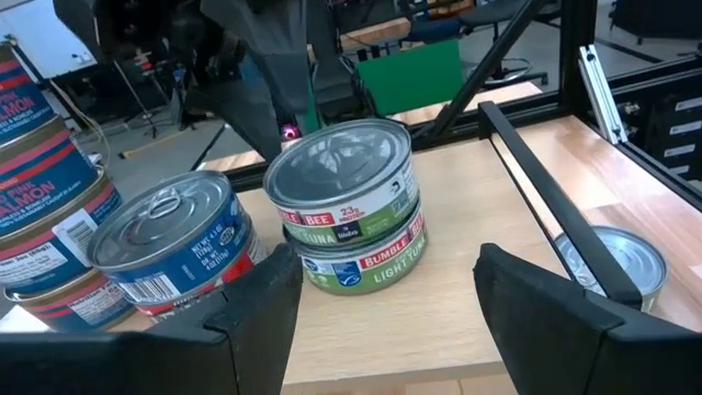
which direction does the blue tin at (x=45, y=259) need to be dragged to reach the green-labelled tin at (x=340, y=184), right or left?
right
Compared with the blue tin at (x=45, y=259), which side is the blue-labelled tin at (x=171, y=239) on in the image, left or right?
right
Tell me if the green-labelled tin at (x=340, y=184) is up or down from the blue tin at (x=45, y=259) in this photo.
up
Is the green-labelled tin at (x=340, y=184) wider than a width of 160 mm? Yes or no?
No.
